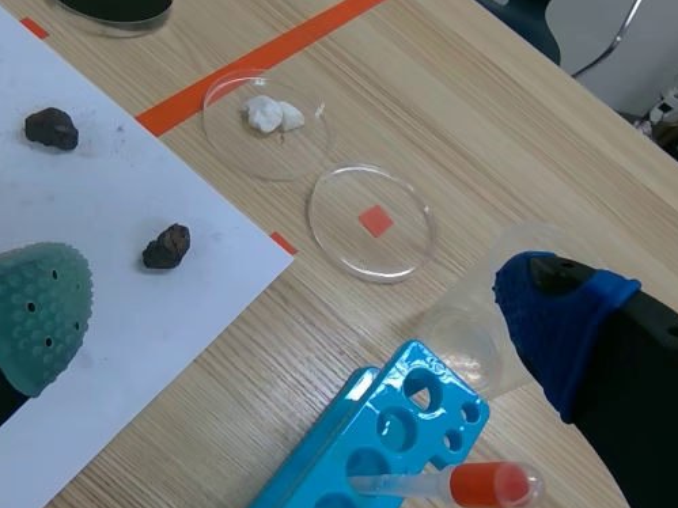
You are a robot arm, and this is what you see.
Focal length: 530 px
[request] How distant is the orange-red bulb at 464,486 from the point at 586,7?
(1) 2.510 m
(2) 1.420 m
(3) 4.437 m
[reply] 2
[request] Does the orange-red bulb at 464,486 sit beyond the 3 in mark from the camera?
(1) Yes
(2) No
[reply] 1
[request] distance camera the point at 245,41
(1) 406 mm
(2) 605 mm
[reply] 1
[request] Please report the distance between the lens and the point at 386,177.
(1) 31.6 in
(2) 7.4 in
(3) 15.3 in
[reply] 3
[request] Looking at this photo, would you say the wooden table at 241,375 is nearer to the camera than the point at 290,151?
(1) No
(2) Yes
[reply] 2
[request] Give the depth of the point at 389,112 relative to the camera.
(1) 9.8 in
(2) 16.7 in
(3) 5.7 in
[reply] 2
